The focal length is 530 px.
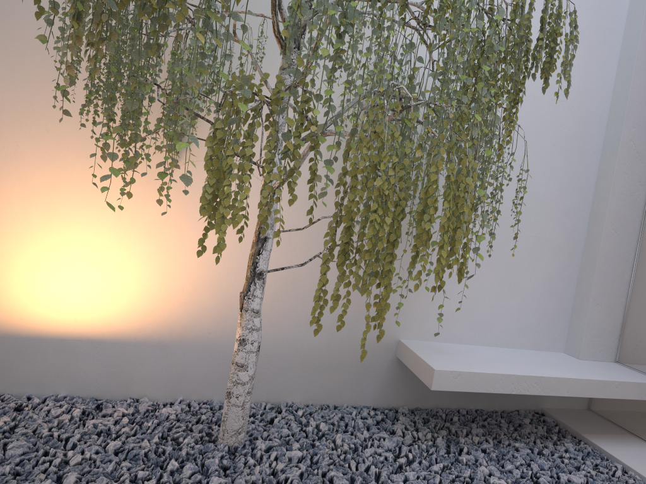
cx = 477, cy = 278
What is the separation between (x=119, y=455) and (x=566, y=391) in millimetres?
2028

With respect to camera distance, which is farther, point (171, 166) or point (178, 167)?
point (178, 167)

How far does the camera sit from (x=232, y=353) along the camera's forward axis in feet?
9.25

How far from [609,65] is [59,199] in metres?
3.16

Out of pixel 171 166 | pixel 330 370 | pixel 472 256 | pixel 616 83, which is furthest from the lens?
pixel 616 83

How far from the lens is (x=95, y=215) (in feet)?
8.28

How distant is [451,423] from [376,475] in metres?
0.89

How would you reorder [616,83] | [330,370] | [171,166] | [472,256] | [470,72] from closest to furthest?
[171,166], [470,72], [330,370], [472,256], [616,83]

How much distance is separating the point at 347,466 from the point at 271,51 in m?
2.10

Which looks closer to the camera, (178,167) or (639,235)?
(178,167)

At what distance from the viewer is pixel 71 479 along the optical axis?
1803mm

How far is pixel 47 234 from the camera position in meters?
2.46

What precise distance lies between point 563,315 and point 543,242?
1.73 ft

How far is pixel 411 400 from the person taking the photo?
323 cm

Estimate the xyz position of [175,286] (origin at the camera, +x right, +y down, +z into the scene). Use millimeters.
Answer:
(-1503, 43, 2683)

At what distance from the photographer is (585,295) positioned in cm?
348

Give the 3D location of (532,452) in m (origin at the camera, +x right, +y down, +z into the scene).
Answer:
(0.34, 0.93, 2.83)

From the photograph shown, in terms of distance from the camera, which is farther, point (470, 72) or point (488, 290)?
point (488, 290)

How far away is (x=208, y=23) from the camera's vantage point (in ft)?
5.15

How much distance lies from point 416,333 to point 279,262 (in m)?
0.89

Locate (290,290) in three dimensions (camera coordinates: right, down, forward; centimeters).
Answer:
(-99, 7, 290)

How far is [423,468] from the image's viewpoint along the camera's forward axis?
2.41 m

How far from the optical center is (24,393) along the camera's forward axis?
2495 mm
